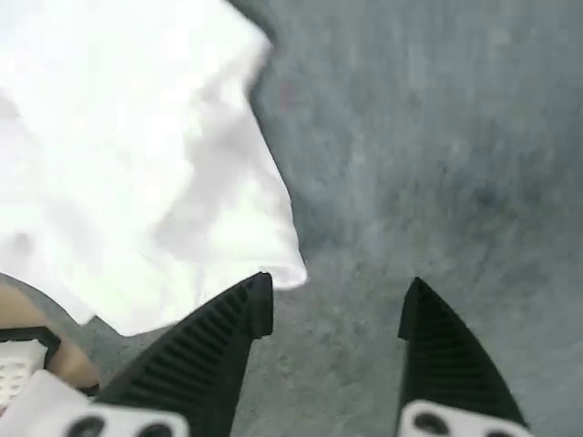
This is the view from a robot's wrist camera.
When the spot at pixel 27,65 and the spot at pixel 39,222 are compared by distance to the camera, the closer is the spot at pixel 27,65.
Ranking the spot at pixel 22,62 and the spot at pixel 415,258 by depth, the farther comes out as the spot at pixel 415,258.
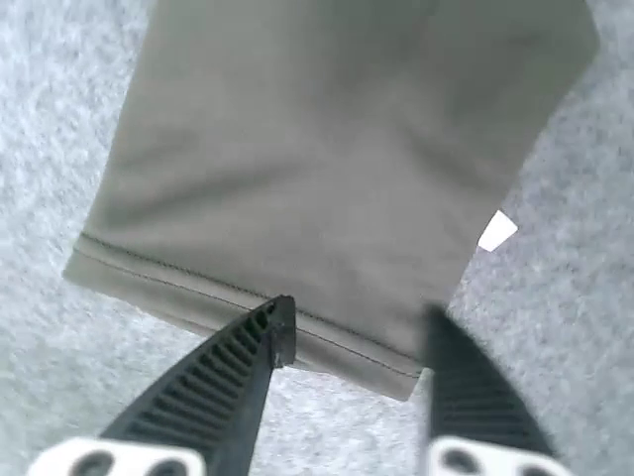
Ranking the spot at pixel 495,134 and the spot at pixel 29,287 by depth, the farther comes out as the spot at pixel 29,287.
